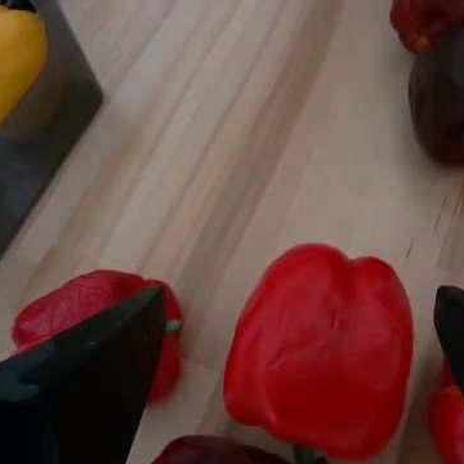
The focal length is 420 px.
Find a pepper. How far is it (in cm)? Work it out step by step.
Location: (324, 338)
Endpoints: (236, 327), (409, 372)
Size in pixels = sqrt((409 - 236)^2 + (372 - 327)^2) = 179 px
Real size ≈ 7.0 cm
Depth = focal length * real size / size in pixels = 420 * 7.0 / 179 = 16.4 cm
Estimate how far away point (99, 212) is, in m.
0.28
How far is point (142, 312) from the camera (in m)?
0.09
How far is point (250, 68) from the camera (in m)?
0.32
